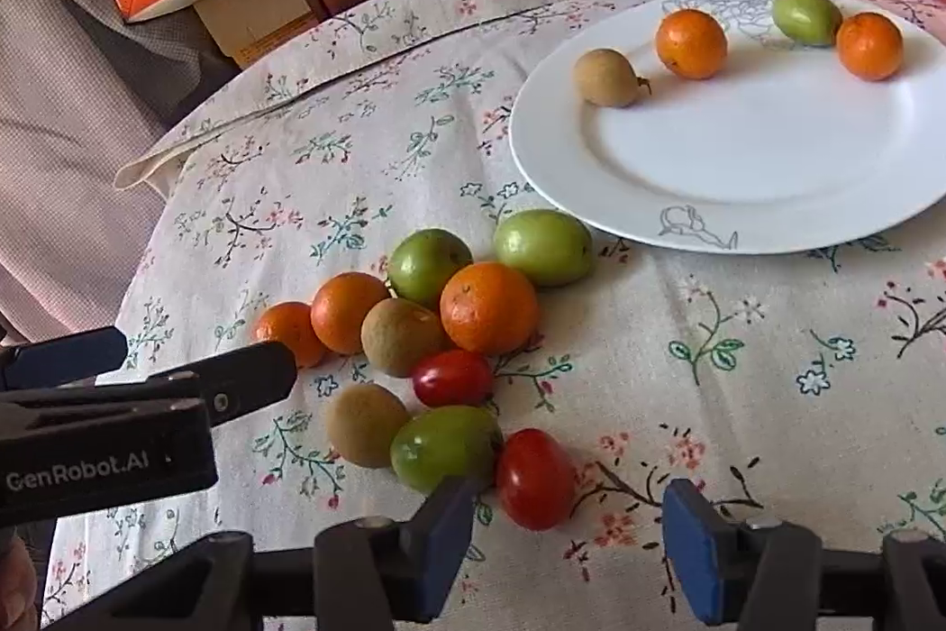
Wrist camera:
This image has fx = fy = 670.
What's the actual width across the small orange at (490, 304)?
3.3 centimetres.

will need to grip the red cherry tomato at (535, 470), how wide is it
2.2 centimetres.

